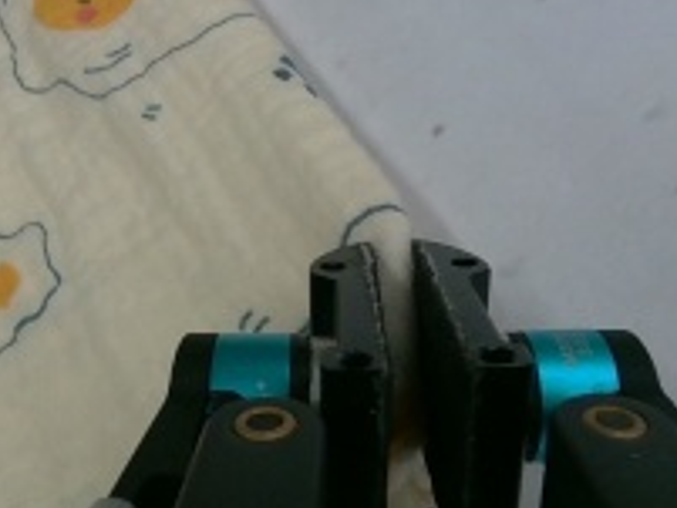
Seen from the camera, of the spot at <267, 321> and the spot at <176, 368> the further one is the spot at <267, 321>.
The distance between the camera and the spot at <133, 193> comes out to 140 millimetres.
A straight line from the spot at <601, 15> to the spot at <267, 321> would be 87 millimetres long.
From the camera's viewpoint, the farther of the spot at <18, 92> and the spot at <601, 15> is the spot at <18, 92>.
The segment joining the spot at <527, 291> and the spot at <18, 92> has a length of 127 millimetres.
